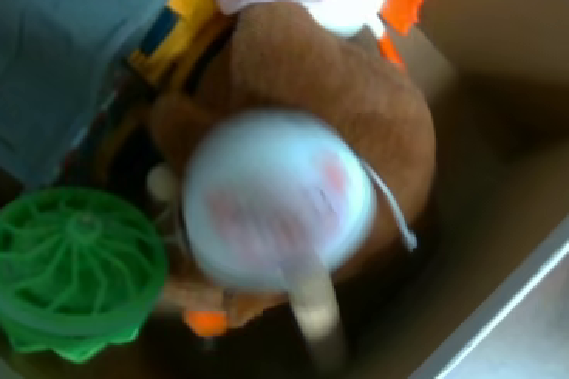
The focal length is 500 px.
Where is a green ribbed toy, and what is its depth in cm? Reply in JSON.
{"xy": [70, 249], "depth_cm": 14.4}
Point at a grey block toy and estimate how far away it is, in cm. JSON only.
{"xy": [14, 93], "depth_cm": 15.2}
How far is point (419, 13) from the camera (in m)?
0.205
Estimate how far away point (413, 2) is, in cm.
19.3
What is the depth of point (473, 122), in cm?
22.6
